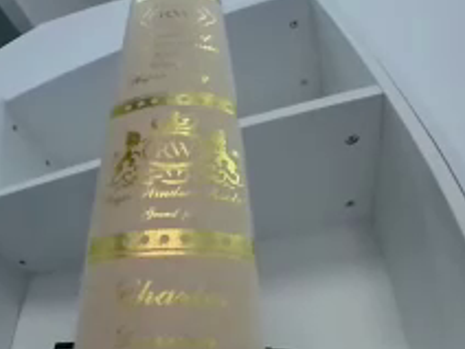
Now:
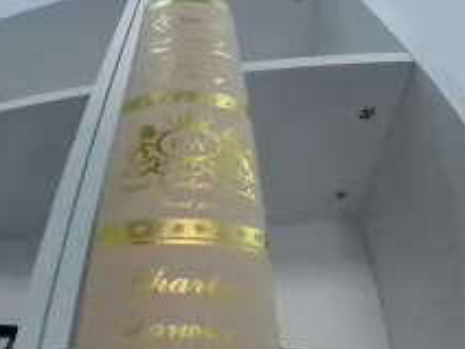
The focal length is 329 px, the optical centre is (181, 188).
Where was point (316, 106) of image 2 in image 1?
[308, 141]
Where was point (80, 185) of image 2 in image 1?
hidden
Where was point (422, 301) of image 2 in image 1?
[418, 293]
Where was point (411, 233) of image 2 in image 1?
[405, 236]
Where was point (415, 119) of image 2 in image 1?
[393, 141]
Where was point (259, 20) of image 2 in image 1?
[265, 49]
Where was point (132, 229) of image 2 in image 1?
moved
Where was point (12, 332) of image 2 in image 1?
hidden
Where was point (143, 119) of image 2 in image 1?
moved
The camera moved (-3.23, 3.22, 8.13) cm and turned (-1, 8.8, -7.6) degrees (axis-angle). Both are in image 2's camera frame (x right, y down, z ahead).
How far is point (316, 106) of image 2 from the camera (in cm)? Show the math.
In image 1: (308, 141)
Lens distortion: too large to triangulate
Depth by eye ≈ 28.5 cm
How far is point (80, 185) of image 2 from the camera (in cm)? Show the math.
In image 1: hidden, so can't triangulate
Depth by eye ≈ 22.0 cm
